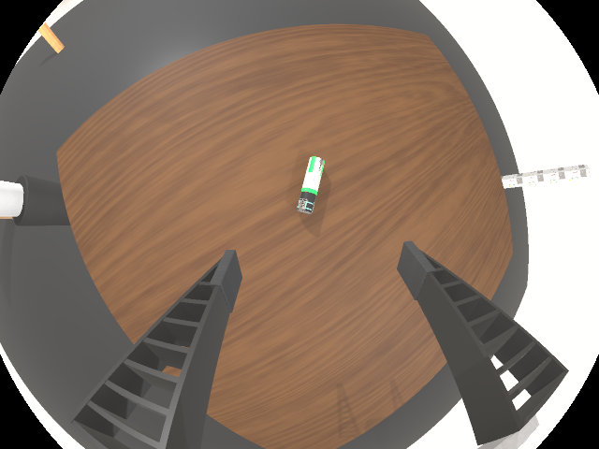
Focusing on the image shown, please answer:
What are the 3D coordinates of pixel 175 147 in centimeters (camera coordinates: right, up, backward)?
(-14.7, 9.2, -19.8)

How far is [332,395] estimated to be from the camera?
254 mm

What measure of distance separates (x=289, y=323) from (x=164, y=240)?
0.18 metres

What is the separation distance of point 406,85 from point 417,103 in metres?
0.04

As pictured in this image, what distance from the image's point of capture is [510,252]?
43.8 centimetres

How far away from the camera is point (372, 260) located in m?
0.27

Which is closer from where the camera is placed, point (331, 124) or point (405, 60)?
point (331, 124)

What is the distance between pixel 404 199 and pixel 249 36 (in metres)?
0.36

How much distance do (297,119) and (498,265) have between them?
685mm

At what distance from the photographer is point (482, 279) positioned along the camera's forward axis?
0.36 meters

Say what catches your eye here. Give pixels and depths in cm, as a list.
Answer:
- battery [311,185]: 22.2 cm

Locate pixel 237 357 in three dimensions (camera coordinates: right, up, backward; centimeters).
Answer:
(-8.1, -17.4, -21.7)

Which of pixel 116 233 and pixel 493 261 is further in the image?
pixel 493 261

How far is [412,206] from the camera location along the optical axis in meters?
0.28

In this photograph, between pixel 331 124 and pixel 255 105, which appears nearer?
pixel 255 105

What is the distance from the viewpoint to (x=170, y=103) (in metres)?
0.19

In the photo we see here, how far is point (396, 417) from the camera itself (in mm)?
1353

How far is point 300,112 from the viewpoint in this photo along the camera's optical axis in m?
0.24
